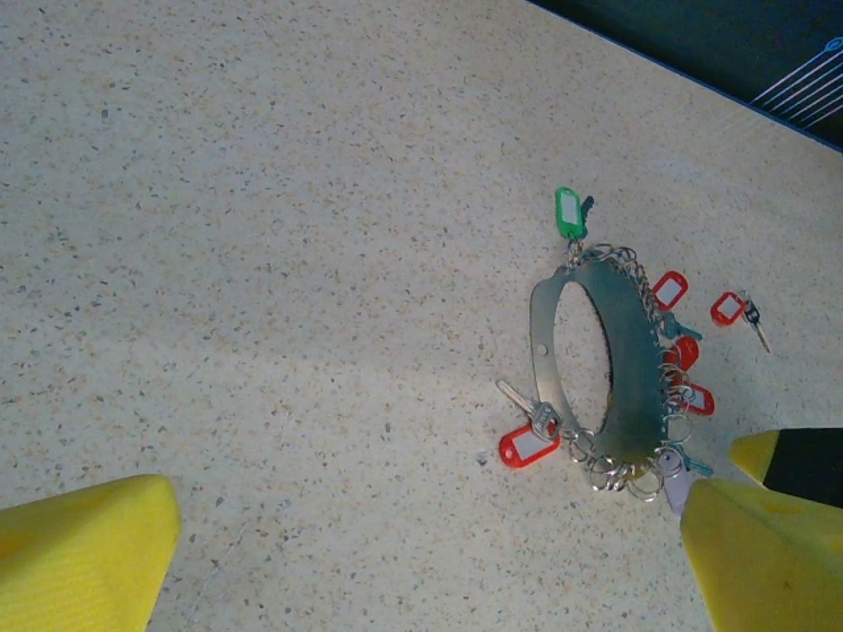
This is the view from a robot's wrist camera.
### Of the green tag at column 567, row 212 and the red-tagged key at column 527, row 449, which is nearer to your fingertips? Answer in JSON.
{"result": "red-tagged key"}

